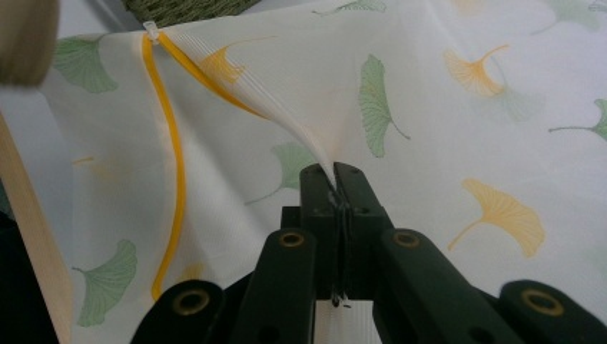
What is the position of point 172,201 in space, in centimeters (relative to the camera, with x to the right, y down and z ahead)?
(-9.6, 2.2, 22.8)

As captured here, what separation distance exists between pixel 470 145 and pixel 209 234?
0.197m

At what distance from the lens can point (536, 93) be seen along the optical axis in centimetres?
23.8

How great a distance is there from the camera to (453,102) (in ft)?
0.788

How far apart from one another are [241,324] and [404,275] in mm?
32

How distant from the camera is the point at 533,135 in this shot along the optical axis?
225mm

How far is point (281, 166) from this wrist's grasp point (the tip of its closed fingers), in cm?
12.3

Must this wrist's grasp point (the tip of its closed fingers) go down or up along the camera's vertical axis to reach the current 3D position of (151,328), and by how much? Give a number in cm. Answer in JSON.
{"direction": "down", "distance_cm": 2.0}

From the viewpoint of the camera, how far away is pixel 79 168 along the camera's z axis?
9.60 inches

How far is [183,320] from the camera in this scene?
53 millimetres

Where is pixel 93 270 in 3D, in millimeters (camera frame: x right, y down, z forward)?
(-146, 69, 215)

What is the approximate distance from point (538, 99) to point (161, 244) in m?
0.299

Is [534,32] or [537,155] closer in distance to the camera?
[537,155]

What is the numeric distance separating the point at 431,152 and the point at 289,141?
10.5 cm

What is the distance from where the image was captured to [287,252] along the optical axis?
0.068 metres

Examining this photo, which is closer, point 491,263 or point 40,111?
point 491,263

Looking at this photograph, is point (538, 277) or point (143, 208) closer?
point (538, 277)

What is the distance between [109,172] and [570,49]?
382mm

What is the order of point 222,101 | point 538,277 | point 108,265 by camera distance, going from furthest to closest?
point 222,101 → point 108,265 → point 538,277

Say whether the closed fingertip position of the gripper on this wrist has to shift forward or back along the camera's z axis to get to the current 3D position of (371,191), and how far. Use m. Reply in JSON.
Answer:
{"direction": "back", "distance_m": 0.021}

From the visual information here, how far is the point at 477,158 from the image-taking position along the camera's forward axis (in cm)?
22.2

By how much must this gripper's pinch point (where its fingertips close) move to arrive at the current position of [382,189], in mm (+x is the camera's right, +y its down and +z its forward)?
(48, 6, 107)

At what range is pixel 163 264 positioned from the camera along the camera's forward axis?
211 mm

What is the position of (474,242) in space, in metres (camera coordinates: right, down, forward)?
(0.111, 0.046, 0.200)

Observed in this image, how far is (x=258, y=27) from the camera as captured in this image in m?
0.264

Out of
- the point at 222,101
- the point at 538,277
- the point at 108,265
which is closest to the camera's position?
the point at 538,277

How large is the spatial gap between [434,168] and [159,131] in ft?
0.691
